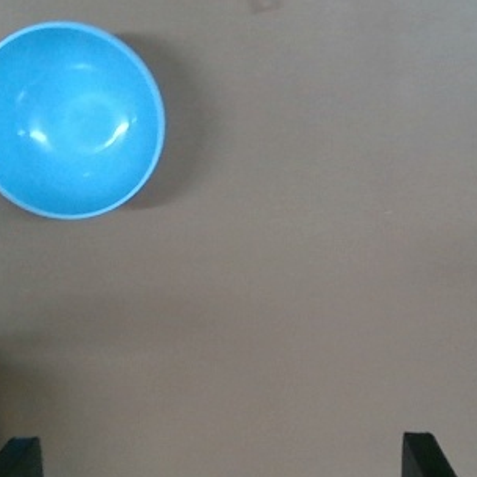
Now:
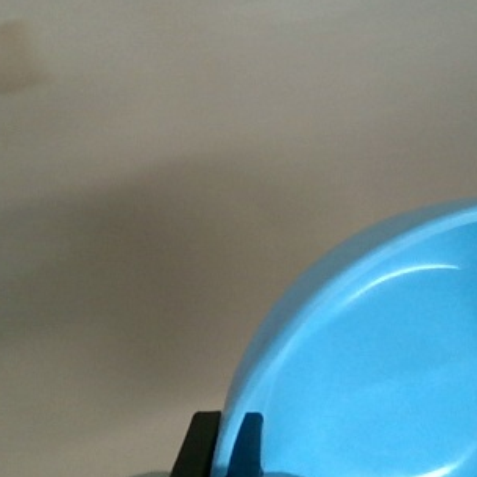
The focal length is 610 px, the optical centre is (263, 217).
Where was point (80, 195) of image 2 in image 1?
[289, 85]
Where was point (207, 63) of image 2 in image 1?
[382, 10]
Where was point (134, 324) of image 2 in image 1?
[307, 182]
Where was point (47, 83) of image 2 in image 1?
[283, 10]
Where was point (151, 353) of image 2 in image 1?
[314, 207]
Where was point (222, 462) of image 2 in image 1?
on the gripper
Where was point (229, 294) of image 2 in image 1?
[374, 173]
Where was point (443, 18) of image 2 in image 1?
out of view
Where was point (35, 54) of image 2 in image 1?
out of view
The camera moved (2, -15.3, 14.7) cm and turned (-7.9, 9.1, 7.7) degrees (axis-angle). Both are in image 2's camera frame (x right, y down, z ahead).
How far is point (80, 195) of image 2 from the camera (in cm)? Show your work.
Same point in image 1: (289, 85)
Lens distortion: small
Corrected for the turn = (289, 85) rotated by (7.9, -9.1, -7.7) degrees = (166, -4)
Disparity in y = -4 − 195 = -199 px
Pixels from centre = -4 − 217 = -221 px
Depth = (focal length × move down − pixels from centre × move ahead) / disparity = (610 × (-15.3) − (-221) × 14.7) / (-199) = (-9333 − (-3248.7)) / (-199) = -6084.3 / (-199) = 30.6 cm
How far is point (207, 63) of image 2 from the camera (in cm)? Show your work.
Same point in image 1: (382, 10)
Lens distortion: small
Corrected for the turn = (382, 10) rotated by (7.9, -9.1, -7.7) degrees = (252, -93)
Disparity in y = -93 − 63 = -156 px
Pixels from centre = -93 − 217 = -310 px
Depth = (focal length × move down − pixels from centre × move ahead) / disparity = (610 × (-15.3) − (-310) × 14.7) / (-156) = (-9333 − (-4557)) / (-156) = -4776 / (-156) = 30.6 cm
